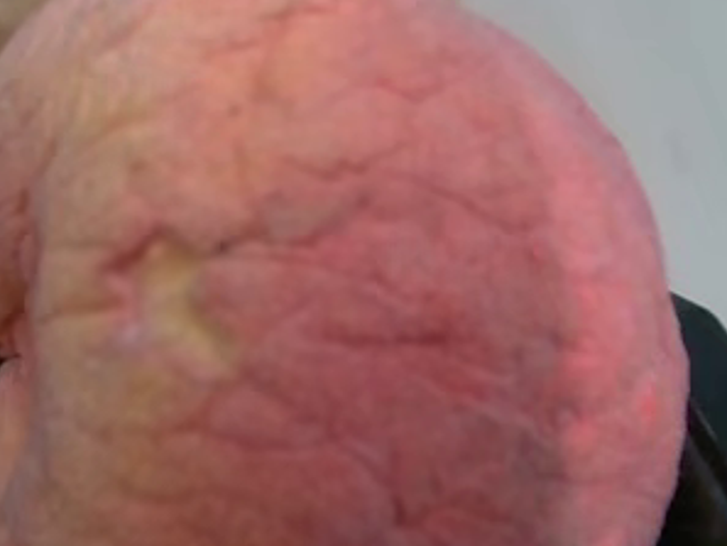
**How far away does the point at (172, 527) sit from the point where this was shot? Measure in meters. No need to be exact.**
About 0.05 meters from the camera.

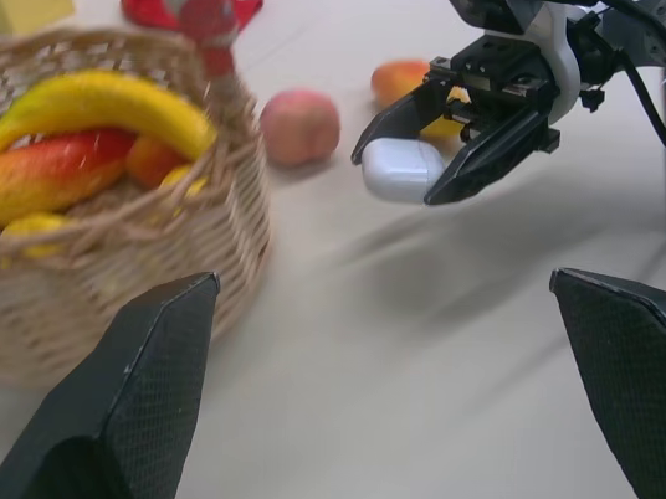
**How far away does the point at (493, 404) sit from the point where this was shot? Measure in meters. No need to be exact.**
About 0.26 meters from the camera.

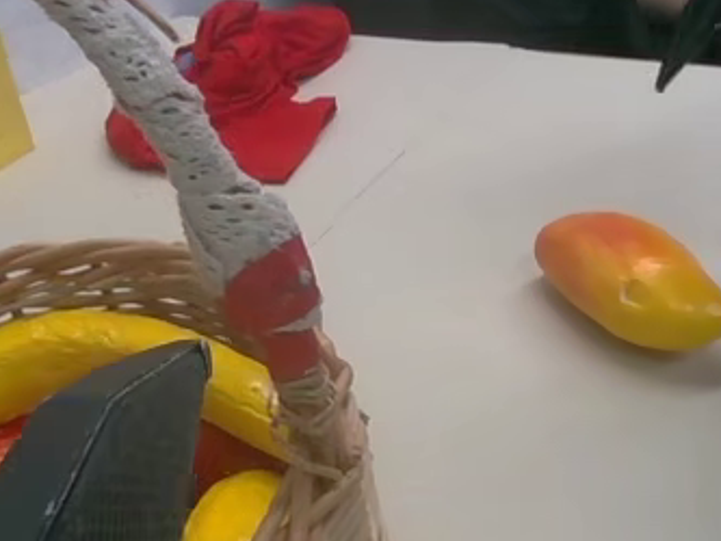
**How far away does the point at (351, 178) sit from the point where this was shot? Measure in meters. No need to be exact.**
About 0.62 meters from the camera.

